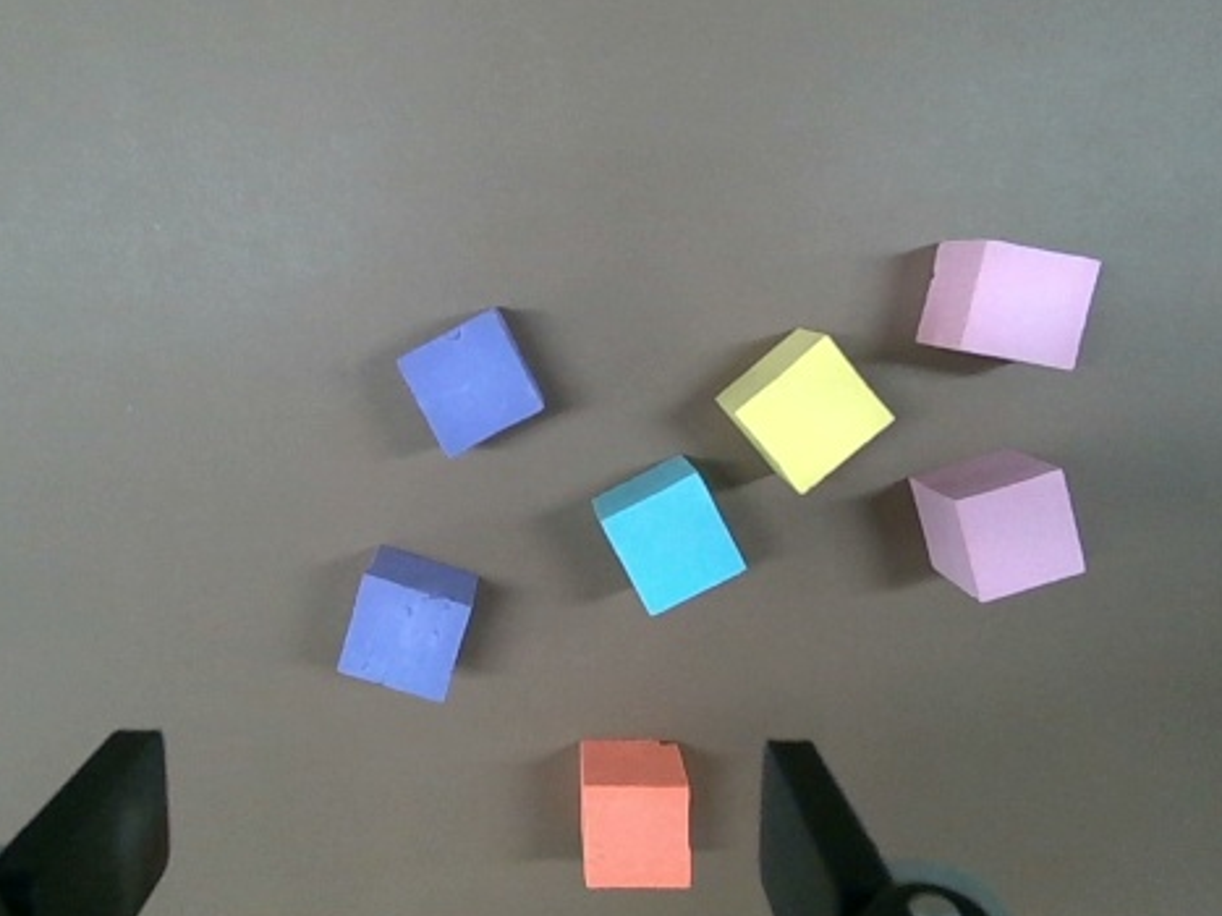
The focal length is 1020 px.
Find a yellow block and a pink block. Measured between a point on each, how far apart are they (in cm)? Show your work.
Yellow block: at (809, 412), depth ~ 54.1 cm
Pink block: at (1000, 529), depth ~ 54.4 cm
Offset across the image ~ 12.2 cm
Depth offset = 54.4 - 54.1 = 0.3 cm
Total distance = sqrt(offset across the image**2 + depth offset**2) = sqrt(12.2**2 + 0.3**2) = 12.2 cm
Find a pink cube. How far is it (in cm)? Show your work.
Position in the image: (1006, 299)
Edge pixels: (997, 358), (1018, 247)
Apparent size = sqrt((1018 - 997)**2 + (358 - 247)**2) = 113 px
Actual size ~ 5.9 cm
Depth = focal length * actual size / apparent size = 1020 * 5.9 / 113 = 53.3 cm
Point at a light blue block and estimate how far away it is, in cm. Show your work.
Position in the image: (663, 522)
Edge pixels: (638, 474), (698, 593)
Apparent size = sqrt((698 - 638)**2 + (593 - 474)**2) = 133 px
Actual size ~ 7.5 cm
Depth = focal length * actual size / apparent size = 1020 * 7.5 / 133 = 57.5 cm
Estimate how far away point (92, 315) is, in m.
0.59
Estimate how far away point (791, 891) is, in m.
0.13
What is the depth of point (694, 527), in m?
0.55
